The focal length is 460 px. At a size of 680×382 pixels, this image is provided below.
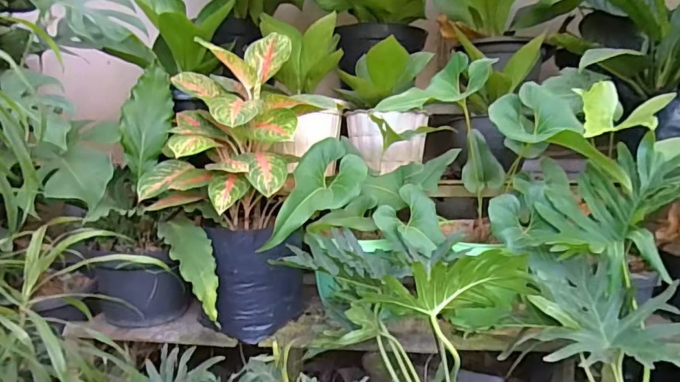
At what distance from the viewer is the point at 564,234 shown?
0.865 m

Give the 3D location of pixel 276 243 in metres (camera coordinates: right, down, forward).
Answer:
(-0.124, 0.102, 0.909)

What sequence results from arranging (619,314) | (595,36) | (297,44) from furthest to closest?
(595,36) → (297,44) → (619,314)

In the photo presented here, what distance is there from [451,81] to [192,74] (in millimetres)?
623

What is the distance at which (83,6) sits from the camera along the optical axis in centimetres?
113.4

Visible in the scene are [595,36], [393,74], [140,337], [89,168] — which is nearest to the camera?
[89,168]

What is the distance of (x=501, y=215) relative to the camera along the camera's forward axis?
912 mm

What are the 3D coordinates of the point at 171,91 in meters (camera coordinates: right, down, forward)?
(-0.447, -0.263, 1.230)

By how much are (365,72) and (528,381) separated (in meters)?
1.194

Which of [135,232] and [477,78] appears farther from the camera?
[135,232]

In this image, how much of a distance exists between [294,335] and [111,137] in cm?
67.1

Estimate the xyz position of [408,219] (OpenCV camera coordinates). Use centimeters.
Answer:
(15.2, 6.4, 102.6)

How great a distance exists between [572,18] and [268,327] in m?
1.558

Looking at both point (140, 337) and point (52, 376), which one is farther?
point (140, 337)

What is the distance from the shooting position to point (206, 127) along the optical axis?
1.053m

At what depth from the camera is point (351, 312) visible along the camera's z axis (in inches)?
33.53

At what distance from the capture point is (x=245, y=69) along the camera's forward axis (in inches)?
40.48

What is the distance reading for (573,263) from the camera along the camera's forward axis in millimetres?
852

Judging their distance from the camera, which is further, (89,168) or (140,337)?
(140,337)

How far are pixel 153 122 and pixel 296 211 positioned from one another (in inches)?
19.01

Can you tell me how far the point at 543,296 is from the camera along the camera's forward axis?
0.835 metres

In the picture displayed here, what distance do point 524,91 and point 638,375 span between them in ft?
1.862

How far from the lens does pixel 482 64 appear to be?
1.007 meters
